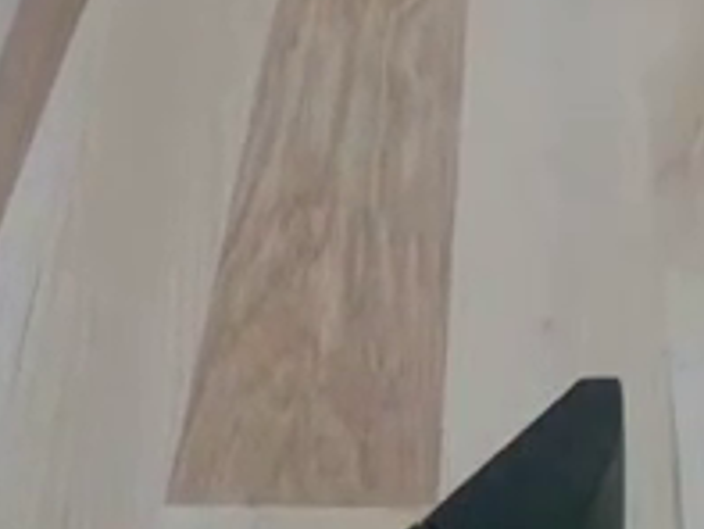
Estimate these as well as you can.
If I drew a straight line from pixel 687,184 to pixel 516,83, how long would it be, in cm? Best guess: 4.8 centimeters.
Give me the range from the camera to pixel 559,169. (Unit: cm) The camera is 25.1 centimeters from pixel 559,169.
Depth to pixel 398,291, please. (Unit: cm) Maybe 23.3 centimeters.
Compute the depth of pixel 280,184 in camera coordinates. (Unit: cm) Estimated at 25.2 centimeters.
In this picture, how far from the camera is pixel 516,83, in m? Roughly 0.269 meters.
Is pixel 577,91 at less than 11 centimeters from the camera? No.
